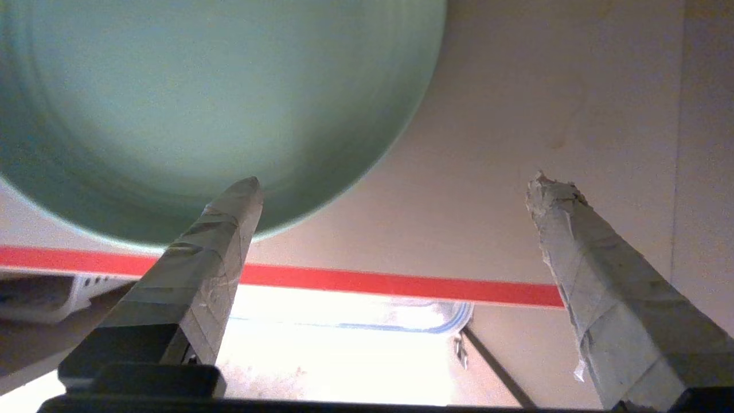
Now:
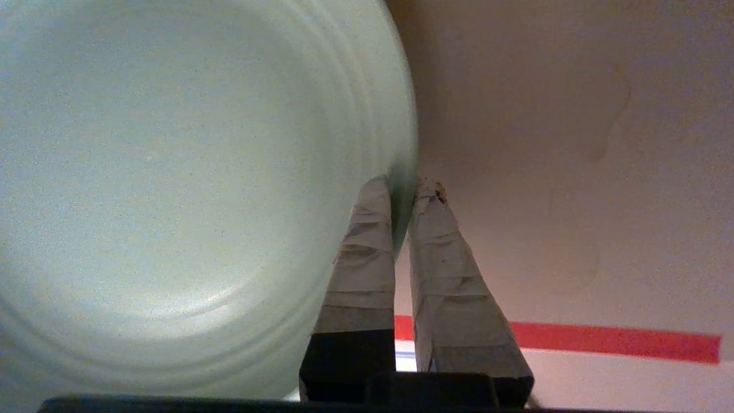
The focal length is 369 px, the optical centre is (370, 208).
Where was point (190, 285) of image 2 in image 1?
hidden
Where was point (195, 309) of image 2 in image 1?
hidden
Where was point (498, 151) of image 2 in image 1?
[463, 149]
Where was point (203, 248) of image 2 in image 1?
hidden
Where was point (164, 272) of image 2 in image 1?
hidden
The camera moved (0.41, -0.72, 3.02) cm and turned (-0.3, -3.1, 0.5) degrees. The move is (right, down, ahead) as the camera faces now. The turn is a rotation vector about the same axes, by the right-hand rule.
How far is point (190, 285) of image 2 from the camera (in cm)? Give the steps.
Same point in image 1: hidden, so can't triangulate
Depth ≈ 18.2 cm
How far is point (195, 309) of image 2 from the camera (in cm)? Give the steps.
Same point in image 1: hidden, so can't triangulate
Depth ≈ 18.2 cm
